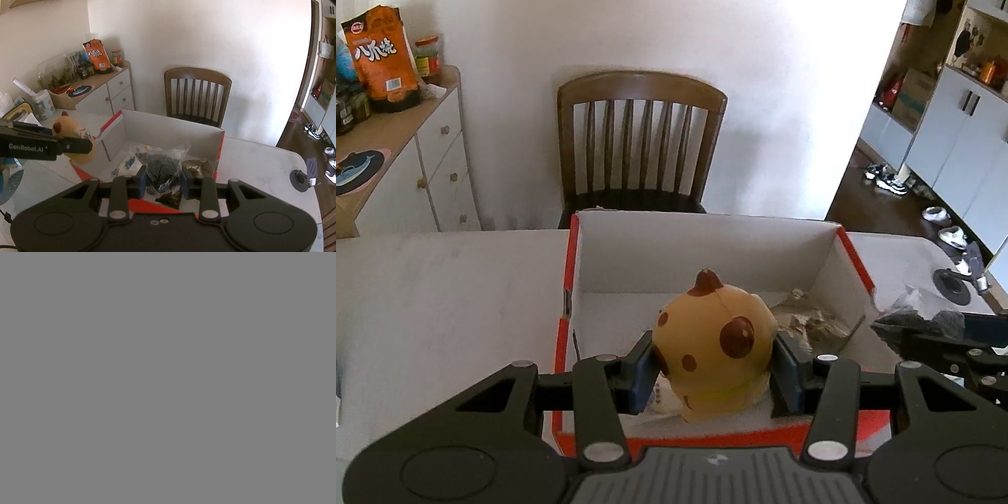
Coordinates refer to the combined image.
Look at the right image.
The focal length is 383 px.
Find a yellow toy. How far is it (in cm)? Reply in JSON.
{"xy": [715, 341], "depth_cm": 11.4}
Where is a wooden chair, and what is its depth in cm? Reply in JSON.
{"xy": [640, 143], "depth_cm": 105.7}
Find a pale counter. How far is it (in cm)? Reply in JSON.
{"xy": [440, 296], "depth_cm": 34.5}
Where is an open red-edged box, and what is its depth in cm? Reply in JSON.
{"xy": [826, 245], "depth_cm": 41.3}
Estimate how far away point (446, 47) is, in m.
0.70
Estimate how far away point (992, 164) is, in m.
1.75
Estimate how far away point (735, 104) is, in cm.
107.6
